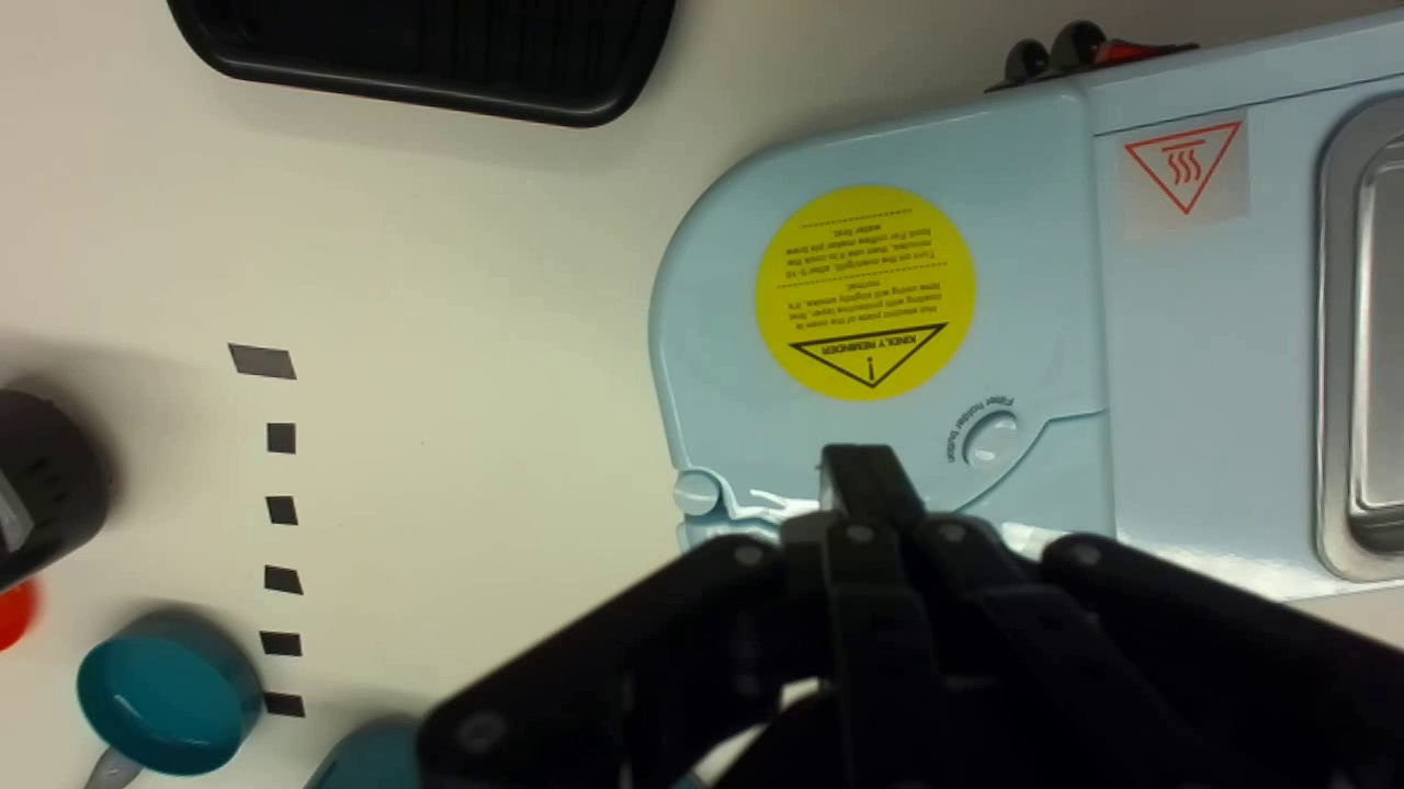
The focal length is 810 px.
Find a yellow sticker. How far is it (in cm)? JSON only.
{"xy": [867, 293], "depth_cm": 23.8}
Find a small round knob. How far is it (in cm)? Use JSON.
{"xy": [698, 492], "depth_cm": 26.2}
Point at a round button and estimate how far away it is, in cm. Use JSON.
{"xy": [991, 439], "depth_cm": 24.8}
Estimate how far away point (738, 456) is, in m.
0.257
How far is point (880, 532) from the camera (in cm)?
12.9
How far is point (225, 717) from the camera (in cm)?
55.0
